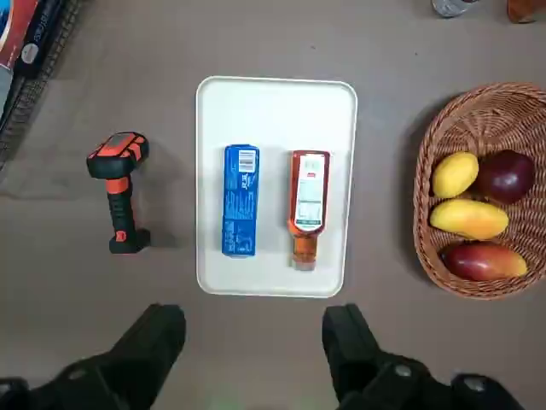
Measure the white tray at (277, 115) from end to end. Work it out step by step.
Real size: about 37.7 cm
Edge pixels: (270, 294), (277, 79)
Size in the image = sqrt((277 - 270)^2 + (294 - 79)^2) = 215 px
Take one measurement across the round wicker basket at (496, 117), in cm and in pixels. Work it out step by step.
Real size: about 33.6 cm
Edge pixels: (479, 88), (479, 298)
Size in the image = 298 - 88 = 210 px
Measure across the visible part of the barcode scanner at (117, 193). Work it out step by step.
Real size: about 19.3 cm
Edge pixels: (117, 133), (118, 253)
Size in the image = sqrt((118 - 117)^2 + (253 - 133)^2) = 120 px
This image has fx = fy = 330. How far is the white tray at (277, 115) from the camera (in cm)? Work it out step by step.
Distance from the camera = focal length * real size / size in the image = 330 * 37.7 / 215 = 57.9 cm
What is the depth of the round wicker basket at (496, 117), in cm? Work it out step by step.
Distance from the camera = focal length * real size / size in the image = 330 * 33.6 / 210 = 52.8 cm
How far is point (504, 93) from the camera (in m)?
0.492
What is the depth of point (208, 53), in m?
0.533
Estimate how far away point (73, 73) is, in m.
0.540
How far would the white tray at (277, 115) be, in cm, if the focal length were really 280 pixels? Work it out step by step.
Distance from the camera = focal length * real size / size in the image = 280 * 37.7 / 215 = 49.1 cm
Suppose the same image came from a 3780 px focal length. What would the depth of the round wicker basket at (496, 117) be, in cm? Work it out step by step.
Distance from the camera = focal length * real size / size in the image = 3780 * 33.6 / 210 = 604.8 cm
